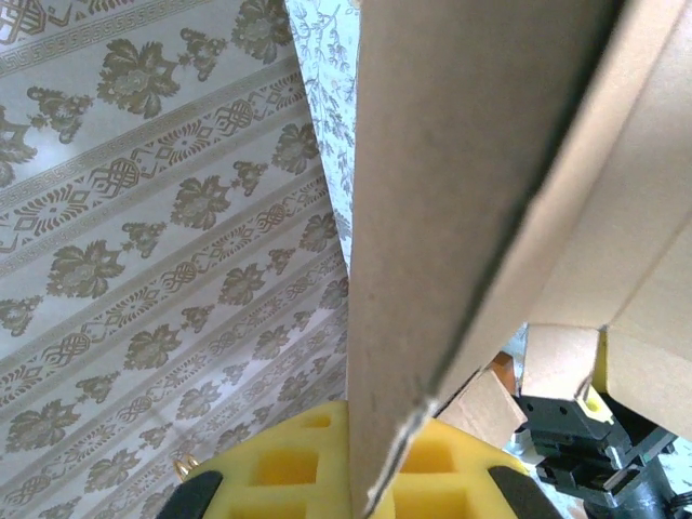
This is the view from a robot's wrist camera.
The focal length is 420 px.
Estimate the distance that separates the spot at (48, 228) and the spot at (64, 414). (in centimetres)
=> 23cm
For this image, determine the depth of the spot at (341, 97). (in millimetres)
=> 434mm
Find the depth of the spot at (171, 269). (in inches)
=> 19in
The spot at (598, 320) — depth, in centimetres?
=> 25cm
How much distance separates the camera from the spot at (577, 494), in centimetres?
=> 27cm
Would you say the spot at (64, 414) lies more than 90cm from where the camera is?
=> No
